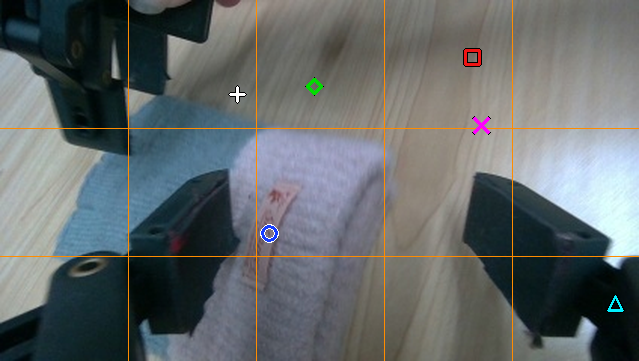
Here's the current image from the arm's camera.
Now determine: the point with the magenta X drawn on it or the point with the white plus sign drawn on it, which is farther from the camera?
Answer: point with the white plus sign drawn on it
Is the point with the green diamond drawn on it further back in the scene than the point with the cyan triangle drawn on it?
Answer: yes
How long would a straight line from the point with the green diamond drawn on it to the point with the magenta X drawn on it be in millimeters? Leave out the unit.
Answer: 78
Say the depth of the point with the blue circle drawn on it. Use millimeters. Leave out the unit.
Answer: 107
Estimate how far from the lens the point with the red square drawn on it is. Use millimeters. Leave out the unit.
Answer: 137
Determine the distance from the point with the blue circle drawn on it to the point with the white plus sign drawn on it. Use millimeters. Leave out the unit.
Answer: 100
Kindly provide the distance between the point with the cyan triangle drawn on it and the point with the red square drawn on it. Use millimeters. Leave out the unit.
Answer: 109
